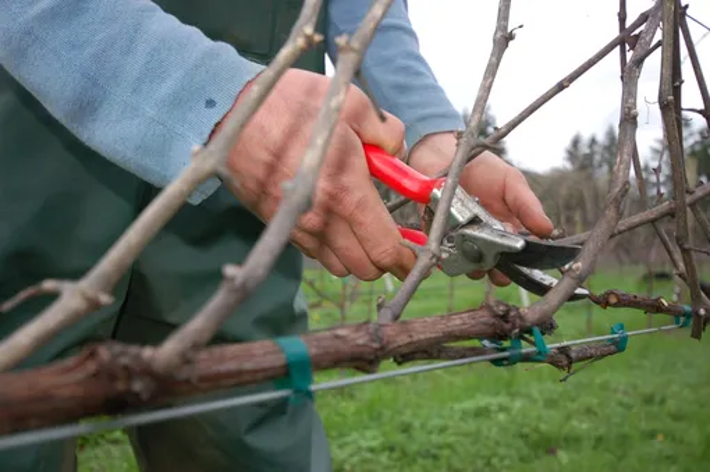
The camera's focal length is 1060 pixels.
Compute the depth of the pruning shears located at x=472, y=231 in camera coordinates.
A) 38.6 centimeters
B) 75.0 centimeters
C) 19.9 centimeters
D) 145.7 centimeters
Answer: B
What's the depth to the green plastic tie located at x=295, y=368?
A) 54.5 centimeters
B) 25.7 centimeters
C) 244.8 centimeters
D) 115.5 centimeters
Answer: A
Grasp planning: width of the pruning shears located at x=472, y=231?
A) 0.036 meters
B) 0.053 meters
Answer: B
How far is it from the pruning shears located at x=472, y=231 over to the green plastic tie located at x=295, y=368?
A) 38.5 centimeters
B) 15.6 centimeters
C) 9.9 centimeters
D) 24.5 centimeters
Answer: D
